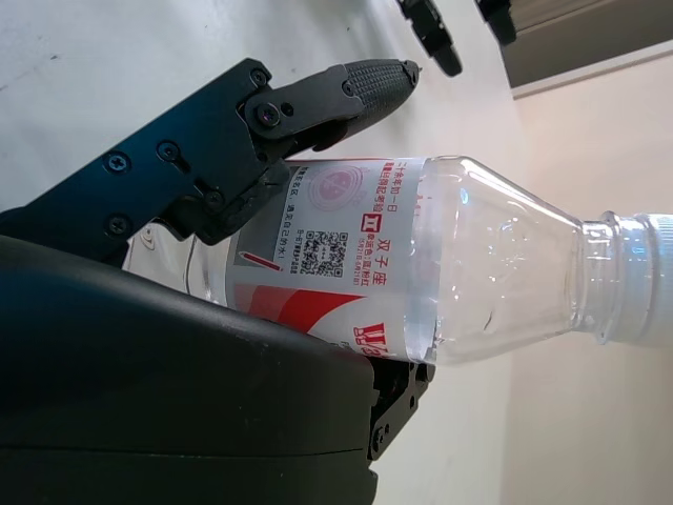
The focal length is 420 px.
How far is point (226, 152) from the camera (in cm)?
8.1
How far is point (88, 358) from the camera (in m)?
0.050
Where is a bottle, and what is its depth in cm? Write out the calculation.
Position in the image: (494, 273)
Edge pixels: (428, 159), (428, 362)
Apparent span = 362 - 159 = 203 px
Real span ≈ 4.5 cm
Distance = focal length * real span / apparent span = 420 * 4.5 / 203 = 9.3 cm
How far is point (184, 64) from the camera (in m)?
0.192
